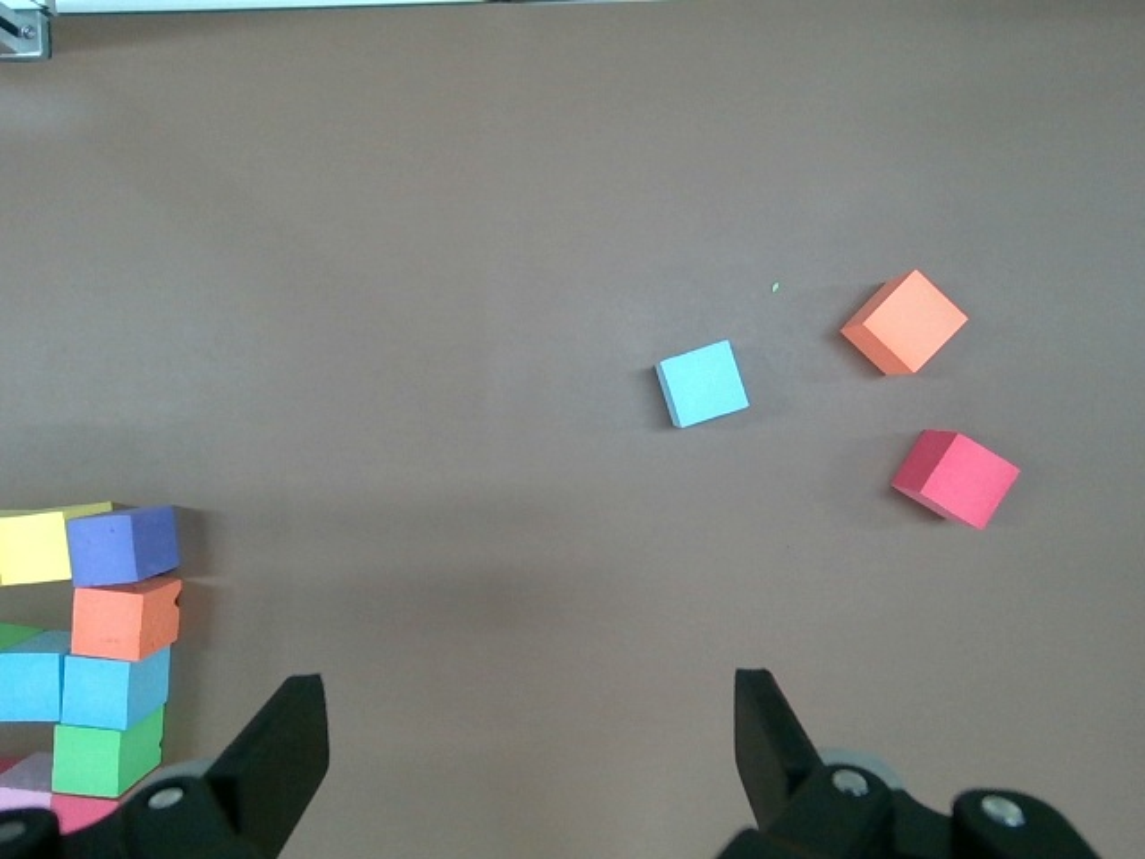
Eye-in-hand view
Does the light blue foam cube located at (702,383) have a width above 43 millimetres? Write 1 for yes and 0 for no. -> 1
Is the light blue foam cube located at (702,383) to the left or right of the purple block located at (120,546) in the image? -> right
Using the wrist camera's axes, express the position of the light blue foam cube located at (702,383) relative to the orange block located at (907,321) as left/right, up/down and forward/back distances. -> left by 169 millimetres / down by 51 millimetres / forward by 4 millimetres
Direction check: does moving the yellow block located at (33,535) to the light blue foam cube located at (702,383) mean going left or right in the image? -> right
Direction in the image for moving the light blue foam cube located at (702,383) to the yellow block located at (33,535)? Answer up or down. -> down
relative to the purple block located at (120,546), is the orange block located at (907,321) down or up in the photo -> up
